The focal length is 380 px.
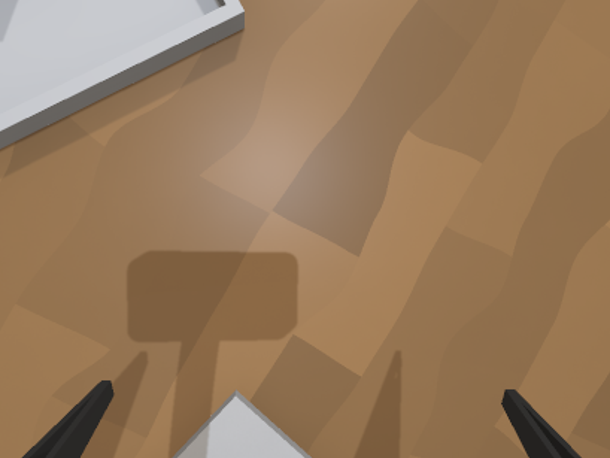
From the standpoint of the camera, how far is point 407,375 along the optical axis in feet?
0.564

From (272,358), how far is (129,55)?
13.2cm

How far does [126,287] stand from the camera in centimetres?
15.4

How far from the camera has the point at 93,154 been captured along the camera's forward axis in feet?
0.498

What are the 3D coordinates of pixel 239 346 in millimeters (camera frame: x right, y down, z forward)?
(-28, 50, 161)

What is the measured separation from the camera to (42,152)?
0.489 feet

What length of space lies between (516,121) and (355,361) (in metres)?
0.133

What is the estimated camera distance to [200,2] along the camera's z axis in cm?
15.5

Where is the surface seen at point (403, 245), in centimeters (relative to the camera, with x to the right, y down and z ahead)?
(4.4, 0.8, 17.1)

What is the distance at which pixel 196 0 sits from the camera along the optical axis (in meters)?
0.155

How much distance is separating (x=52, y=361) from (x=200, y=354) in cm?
5.7

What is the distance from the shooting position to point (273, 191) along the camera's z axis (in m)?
0.163

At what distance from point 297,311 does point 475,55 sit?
0.140 metres

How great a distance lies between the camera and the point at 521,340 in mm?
180
